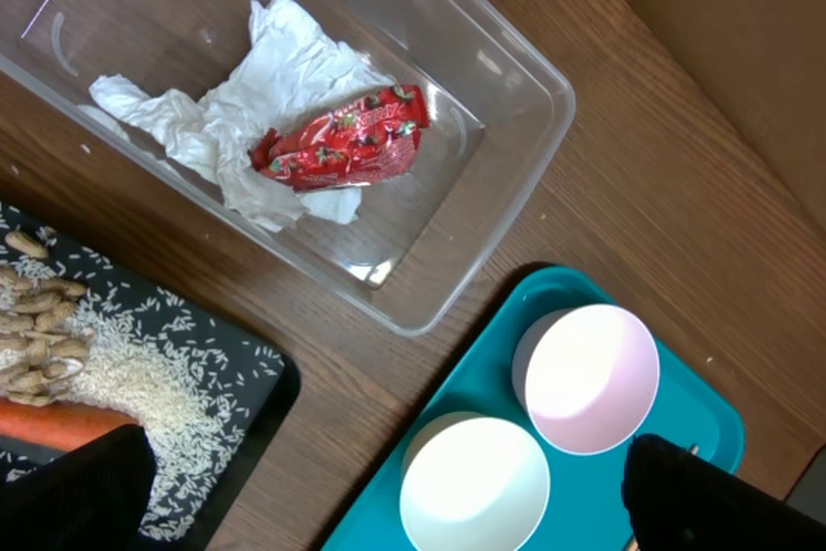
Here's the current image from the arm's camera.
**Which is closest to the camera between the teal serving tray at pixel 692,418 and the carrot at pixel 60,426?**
carrot

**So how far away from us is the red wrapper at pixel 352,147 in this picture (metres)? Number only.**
0.310

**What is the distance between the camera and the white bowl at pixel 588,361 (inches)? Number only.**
16.5

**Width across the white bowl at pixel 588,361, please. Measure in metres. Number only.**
0.120

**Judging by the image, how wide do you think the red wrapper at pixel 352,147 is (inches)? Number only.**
1.9

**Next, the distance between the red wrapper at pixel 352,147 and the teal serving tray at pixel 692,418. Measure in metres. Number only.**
0.413

